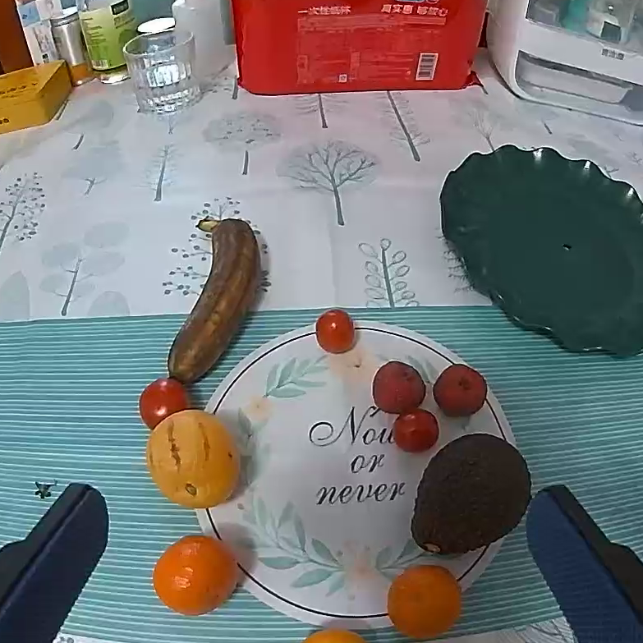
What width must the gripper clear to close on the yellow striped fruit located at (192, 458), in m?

0.054 m.

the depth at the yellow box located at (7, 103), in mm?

506 mm.

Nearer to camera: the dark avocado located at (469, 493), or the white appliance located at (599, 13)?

The dark avocado.

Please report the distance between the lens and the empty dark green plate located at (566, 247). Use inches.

15.7 in.

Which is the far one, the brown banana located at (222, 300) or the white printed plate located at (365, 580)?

The brown banana.

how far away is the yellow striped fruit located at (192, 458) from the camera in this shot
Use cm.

25.3 cm.

